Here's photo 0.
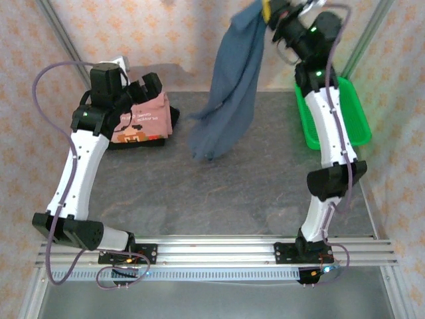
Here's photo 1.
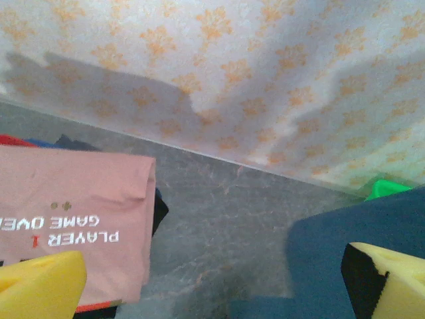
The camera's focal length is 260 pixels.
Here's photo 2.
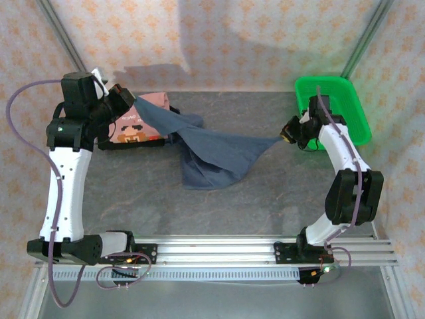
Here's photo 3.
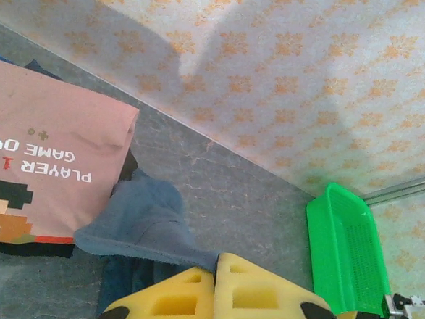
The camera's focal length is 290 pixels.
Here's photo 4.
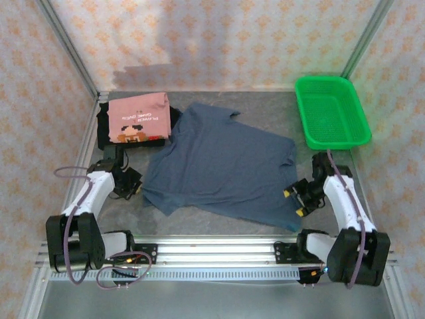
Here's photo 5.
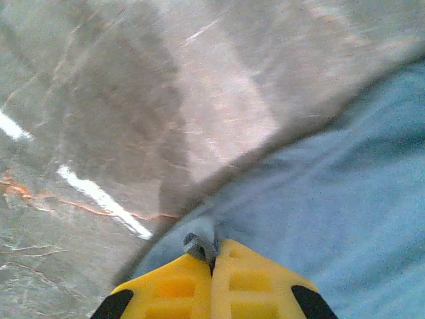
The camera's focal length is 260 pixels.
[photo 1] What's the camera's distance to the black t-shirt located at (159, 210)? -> 45.2 cm
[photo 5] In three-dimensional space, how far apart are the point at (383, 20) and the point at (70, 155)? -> 15.3 cm
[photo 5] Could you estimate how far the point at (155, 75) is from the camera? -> 10.2 cm
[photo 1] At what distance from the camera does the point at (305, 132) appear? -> 59.5 cm
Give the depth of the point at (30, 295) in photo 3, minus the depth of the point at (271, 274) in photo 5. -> 29.8 cm
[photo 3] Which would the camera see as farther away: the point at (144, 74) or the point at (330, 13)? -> the point at (144, 74)
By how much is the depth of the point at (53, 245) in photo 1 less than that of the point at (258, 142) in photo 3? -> 44.7 cm
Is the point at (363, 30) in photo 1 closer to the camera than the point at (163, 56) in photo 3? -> yes
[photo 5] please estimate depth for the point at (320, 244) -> 17.1 cm
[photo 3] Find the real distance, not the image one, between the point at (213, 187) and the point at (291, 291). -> 58.3 cm
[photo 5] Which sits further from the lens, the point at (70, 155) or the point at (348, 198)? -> the point at (348, 198)
